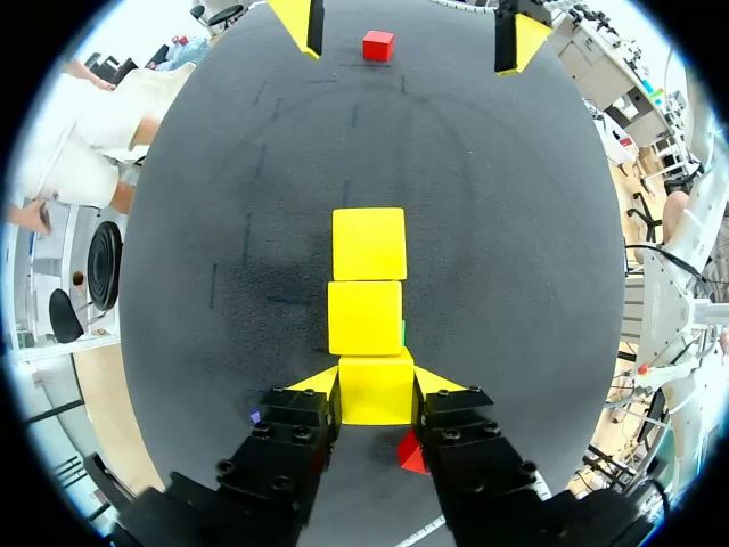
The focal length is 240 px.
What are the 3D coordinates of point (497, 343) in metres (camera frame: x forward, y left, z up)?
(0.189, -0.108, -0.057)

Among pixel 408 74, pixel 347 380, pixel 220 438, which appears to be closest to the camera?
pixel 347 380

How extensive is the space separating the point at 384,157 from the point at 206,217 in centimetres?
17.7

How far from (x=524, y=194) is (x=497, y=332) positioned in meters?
0.14

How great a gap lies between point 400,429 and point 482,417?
147mm

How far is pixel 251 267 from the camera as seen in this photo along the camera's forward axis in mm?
185

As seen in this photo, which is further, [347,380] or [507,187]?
[507,187]

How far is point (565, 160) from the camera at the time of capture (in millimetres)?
201

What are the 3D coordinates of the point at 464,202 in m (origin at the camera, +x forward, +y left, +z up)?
(0.193, -0.078, 0.067)

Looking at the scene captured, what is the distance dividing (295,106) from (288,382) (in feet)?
0.88

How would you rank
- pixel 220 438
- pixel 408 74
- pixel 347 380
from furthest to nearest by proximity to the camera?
pixel 408 74 > pixel 220 438 > pixel 347 380

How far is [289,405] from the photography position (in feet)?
0.23

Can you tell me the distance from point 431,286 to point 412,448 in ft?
0.45

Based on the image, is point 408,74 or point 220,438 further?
point 408,74

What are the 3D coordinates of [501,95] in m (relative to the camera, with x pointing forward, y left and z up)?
(0.202, -0.157, 0.229)

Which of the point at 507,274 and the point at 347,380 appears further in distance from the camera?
the point at 507,274

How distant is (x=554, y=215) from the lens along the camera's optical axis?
0.645 ft

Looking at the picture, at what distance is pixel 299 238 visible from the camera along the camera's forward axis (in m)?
0.19

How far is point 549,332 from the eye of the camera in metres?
0.19

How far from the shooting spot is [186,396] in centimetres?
17.5

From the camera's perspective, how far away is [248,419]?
178 millimetres

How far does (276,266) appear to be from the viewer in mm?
186

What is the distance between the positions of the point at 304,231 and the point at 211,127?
193 mm
